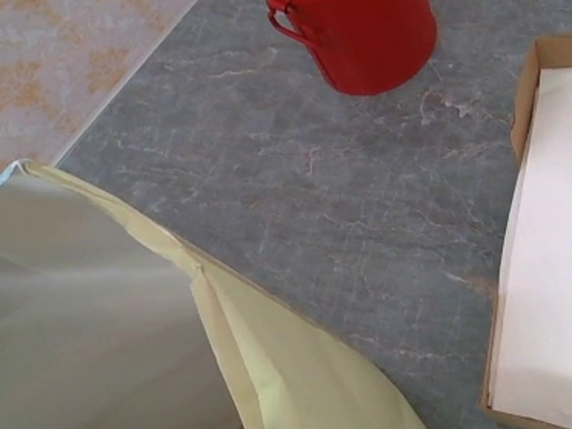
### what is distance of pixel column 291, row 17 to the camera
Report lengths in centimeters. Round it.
Roughly 39 centimeters.

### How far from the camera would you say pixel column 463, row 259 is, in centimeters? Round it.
36 centimeters, roughly.

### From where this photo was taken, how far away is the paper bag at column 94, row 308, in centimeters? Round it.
24 centimeters, roughly.

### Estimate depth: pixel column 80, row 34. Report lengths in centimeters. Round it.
Roughly 60 centimeters.

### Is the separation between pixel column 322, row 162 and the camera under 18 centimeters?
No.

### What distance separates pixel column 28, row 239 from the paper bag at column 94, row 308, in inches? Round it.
About 2 inches apart.

